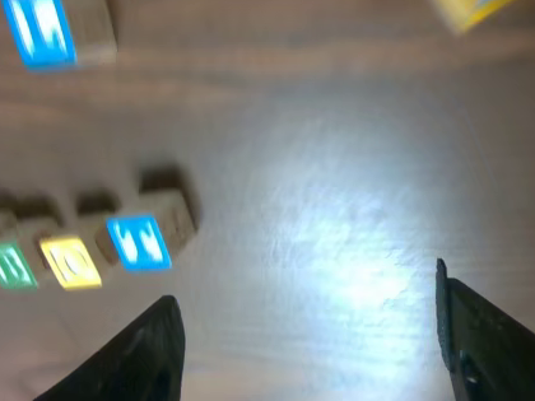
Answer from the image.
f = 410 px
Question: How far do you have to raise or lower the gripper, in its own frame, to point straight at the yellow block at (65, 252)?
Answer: 0.064 meters down

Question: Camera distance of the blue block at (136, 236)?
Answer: approx. 0.208 meters

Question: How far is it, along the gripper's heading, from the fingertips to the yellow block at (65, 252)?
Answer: approx. 0.114 meters

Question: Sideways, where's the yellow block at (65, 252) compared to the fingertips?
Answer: 0.129 meters left

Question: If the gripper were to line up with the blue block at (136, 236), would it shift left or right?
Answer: left

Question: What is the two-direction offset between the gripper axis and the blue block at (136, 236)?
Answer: 0.082 meters left, 0.045 meters down

